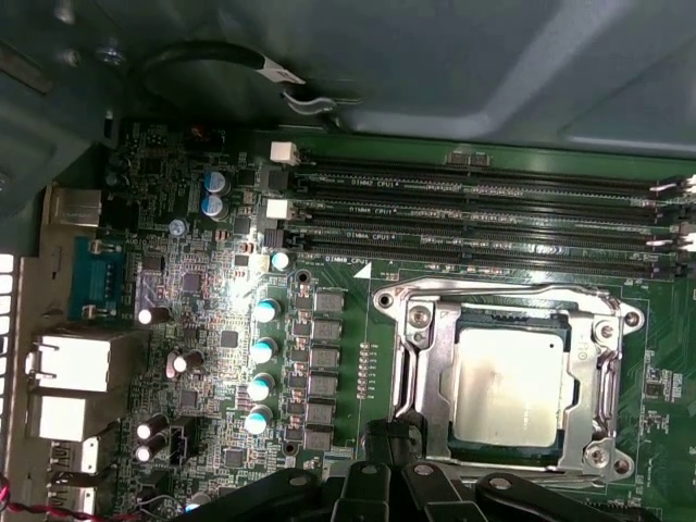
Determine whether the surface at (x=524, y=42) is positioned at a distance of less than 5 centimeters from the camera. No.
Checking: how far is the surface at (x=156, y=74) from my camera right now? Reply in plain English. That's 12.3 centimeters.
How far from the camera would you say the surface at (x=411, y=244) is? Reply in plain English. Its depth is about 16.5 centimeters.
Measure how far the surface at (x=461, y=79) and the surface at (x=156, y=74) are from each other. Reply in plain English. Close to 8.9 centimeters.
What distance is the surface at (x=575, y=338) from the camera at? Reply in plain English. Somewhere near 15.6 centimeters.
how far apart the surface at (x=39, y=392) and the surface at (x=575, y=338)
Reply in plain English. I get 18.6 centimeters.
Estimate the true distance between the surface at (x=524, y=42) and the surface at (x=609, y=371). Reply in plain English. The distance is about 12.0 centimeters.
